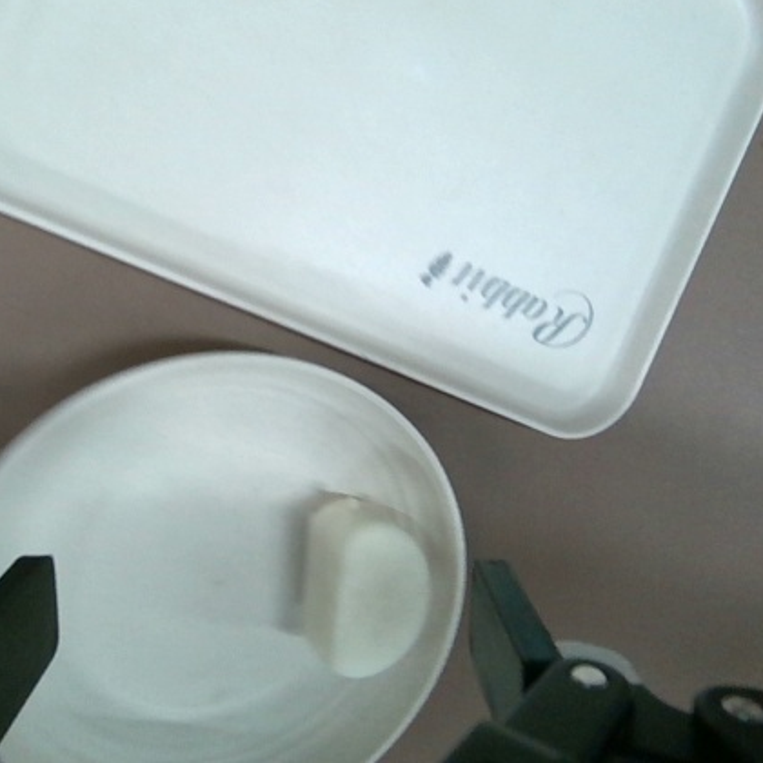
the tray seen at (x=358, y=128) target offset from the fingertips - Right: 3.0 centimetres; up: 13.1 centimetres; forward: 11.3 centimetres.
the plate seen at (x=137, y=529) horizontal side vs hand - Left.
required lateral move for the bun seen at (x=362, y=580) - Right.
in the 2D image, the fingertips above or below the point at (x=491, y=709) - Above.
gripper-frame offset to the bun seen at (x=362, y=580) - Right: 3.0 centimetres; down: 3.5 centimetres; forward: 9.0 centimetres.
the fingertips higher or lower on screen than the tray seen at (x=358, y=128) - Lower.
